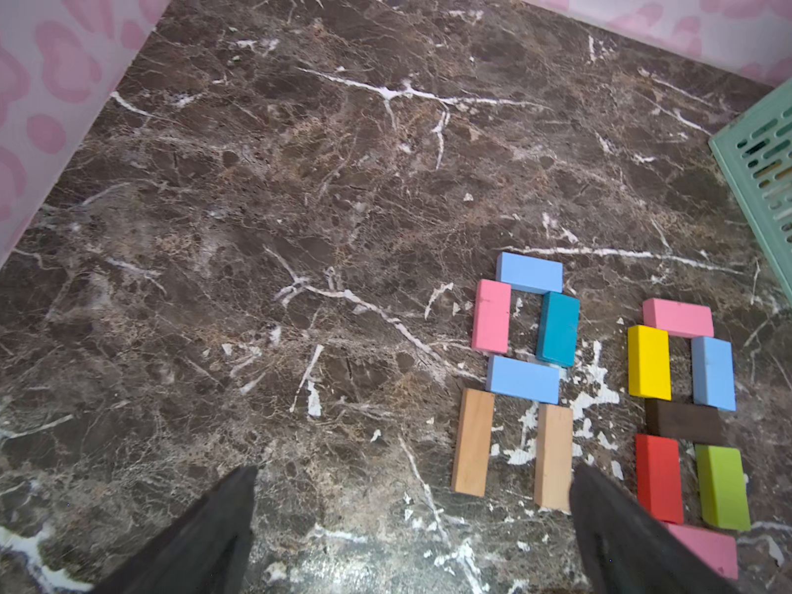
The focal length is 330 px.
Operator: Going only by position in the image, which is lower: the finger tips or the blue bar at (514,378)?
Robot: the finger tips
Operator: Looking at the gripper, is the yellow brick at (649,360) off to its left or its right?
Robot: right
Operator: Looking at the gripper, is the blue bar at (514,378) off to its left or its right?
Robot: right
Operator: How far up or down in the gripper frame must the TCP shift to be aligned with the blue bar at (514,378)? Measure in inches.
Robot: down 4.0 inches
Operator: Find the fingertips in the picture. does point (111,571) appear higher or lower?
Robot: lower
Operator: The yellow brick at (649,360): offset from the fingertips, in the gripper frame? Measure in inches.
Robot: right 8.6 inches, then down 3.9 inches, then forward 7.3 inches
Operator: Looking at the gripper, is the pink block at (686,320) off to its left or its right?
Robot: right
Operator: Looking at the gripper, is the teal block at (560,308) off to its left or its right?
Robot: right
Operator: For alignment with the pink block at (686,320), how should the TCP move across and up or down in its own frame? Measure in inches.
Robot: right 10.4 inches, then down 3.0 inches
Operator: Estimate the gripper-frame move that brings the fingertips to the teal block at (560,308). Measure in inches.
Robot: right 5.4 inches, then down 2.4 inches, then forward 8.2 inches
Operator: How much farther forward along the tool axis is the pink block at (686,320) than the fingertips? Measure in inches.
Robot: 8.4 inches
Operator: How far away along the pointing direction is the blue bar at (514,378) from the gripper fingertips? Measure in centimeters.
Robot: 16.3 centimeters
